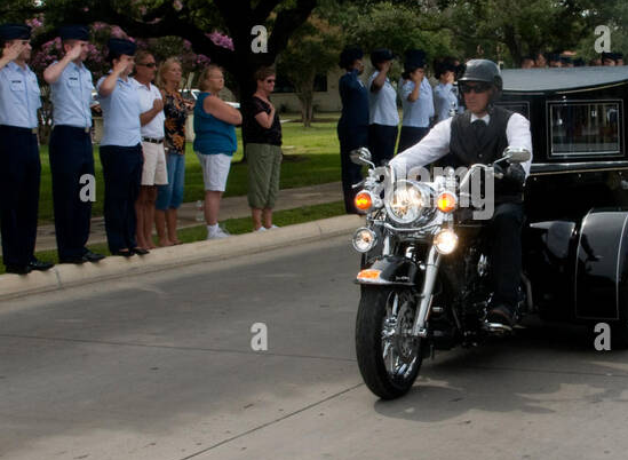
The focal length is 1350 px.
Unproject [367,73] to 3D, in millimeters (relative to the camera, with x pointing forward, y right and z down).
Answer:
(77359, 3085, -8918)

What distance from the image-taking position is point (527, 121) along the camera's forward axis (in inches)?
351

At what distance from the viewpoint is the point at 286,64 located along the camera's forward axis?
60.2 m

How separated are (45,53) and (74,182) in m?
26.0

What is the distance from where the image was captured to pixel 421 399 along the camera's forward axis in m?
7.82

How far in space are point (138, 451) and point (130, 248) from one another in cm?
670

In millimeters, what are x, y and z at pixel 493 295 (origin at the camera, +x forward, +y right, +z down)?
(8384, 1121, 411)

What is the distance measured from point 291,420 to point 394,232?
131 centimetres

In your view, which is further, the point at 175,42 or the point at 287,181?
the point at 175,42

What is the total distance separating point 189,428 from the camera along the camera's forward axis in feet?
23.9

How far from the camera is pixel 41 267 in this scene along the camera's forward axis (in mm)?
12414

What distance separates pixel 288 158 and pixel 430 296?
2453 cm

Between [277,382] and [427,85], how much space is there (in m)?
11.4

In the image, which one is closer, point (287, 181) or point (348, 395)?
point (348, 395)

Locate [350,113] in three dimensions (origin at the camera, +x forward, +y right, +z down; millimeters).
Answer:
(17258, 470, -1478)

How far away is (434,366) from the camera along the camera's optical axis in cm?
873

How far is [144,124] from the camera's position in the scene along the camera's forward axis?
1369 cm

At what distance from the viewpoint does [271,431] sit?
716 cm

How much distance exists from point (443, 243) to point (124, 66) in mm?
5916

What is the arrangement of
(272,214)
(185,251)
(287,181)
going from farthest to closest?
(287,181), (272,214), (185,251)

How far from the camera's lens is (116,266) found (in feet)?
43.1

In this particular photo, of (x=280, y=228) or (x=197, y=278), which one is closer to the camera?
(x=197, y=278)

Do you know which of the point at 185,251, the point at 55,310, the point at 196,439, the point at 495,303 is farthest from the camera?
the point at 185,251
